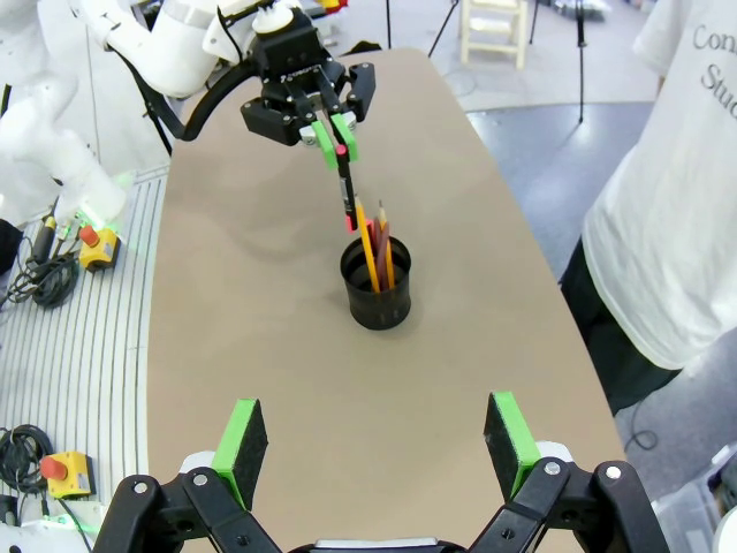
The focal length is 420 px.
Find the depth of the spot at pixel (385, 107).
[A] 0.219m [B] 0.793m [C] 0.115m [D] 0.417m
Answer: [B]
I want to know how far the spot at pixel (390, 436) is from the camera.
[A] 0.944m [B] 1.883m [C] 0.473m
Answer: [C]
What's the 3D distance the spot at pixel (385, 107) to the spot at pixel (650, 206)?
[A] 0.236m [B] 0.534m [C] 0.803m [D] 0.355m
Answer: [B]
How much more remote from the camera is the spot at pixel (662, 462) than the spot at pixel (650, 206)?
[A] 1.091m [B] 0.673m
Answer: [B]
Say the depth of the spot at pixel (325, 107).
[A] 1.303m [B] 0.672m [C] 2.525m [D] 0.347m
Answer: [D]
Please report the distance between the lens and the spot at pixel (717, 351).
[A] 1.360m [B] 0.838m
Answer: [A]
